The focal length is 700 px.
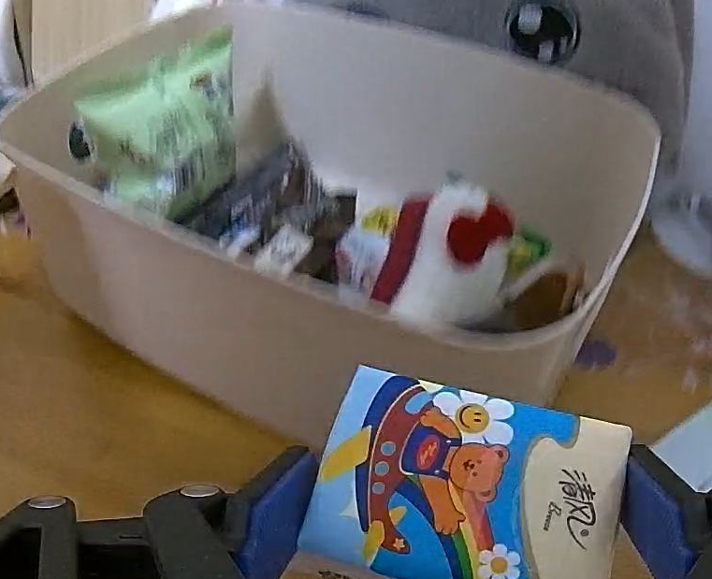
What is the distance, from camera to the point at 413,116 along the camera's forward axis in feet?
1.307

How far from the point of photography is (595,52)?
366 millimetres

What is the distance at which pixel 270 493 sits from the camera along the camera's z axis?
108 millimetres

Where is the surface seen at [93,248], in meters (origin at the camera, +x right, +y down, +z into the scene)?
(-0.113, -0.017, 0.282)

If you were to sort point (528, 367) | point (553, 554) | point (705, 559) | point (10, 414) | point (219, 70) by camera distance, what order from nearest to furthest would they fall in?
1. point (705, 559)
2. point (553, 554)
3. point (528, 367)
4. point (10, 414)
5. point (219, 70)

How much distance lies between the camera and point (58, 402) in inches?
13.13

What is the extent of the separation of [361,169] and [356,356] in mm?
226

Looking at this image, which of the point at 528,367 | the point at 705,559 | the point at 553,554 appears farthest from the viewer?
the point at 528,367

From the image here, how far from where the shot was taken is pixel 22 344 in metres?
0.361

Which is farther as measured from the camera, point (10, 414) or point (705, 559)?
point (10, 414)

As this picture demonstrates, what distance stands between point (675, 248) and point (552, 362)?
250mm

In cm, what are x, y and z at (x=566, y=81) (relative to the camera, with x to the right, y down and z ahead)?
(10.7, -10.9, 33.8)

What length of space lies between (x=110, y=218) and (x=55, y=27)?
0.321 meters

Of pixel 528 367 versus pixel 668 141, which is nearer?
pixel 528 367

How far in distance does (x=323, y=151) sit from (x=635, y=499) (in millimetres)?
365

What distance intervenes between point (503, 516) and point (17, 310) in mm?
354

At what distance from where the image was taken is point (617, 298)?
1.285ft

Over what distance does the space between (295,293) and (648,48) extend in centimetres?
26.9

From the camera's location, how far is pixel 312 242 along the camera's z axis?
352mm

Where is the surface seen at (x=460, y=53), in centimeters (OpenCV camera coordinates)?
(5.5, -13.0, 36.4)

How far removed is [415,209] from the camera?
0.278m

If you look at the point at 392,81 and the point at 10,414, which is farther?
the point at 392,81

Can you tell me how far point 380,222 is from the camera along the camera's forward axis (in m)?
0.336
